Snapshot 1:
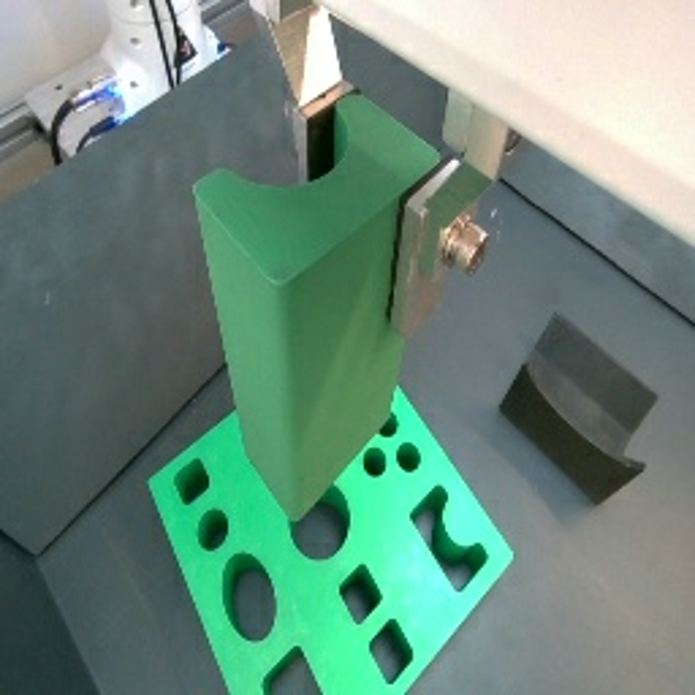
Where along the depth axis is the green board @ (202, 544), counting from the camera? It's about 37 centimetres away.
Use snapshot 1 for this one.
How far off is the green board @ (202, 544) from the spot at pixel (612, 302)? I get 52 centimetres.
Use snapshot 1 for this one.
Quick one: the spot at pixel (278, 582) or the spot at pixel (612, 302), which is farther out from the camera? The spot at pixel (612, 302), I'd say.
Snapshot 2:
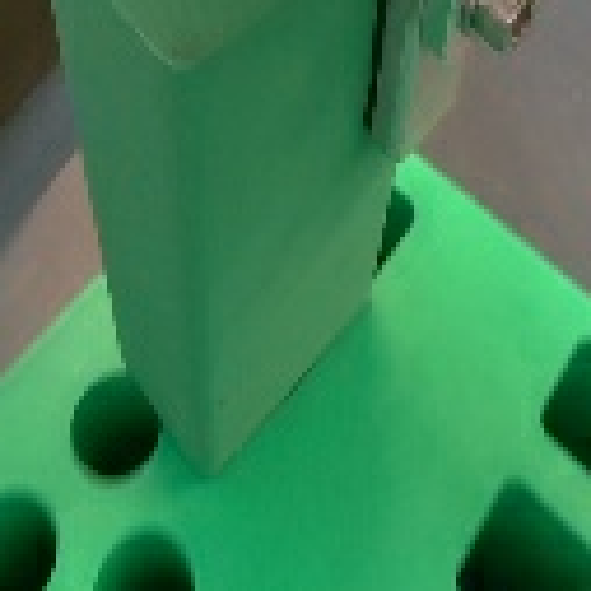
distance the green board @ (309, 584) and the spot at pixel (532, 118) About 19 centimetres.
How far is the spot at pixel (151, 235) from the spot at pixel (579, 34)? I'd say 26 centimetres.
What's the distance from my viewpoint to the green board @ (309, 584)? Approximately 17 centimetres.
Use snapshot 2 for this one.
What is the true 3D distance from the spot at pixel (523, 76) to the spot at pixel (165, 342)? Roughly 22 centimetres in a straight line.
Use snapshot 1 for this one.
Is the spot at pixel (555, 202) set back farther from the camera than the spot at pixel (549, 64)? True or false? True
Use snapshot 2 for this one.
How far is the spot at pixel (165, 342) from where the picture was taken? The depth is 15 centimetres.
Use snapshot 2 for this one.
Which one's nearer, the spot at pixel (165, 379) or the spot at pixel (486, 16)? The spot at pixel (486, 16) is closest.
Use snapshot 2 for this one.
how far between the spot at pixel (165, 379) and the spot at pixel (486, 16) I'd say 9 centimetres.
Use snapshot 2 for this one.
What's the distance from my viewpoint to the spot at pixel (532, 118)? Roughly 30 centimetres.
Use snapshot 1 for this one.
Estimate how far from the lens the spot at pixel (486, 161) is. Around 11 centimetres.
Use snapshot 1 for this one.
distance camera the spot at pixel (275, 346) About 12 centimetres.
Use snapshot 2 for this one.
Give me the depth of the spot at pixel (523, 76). It's 31 centimetres away.
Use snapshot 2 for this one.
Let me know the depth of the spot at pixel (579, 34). Roughly 32 centimetres from the viewpoint.
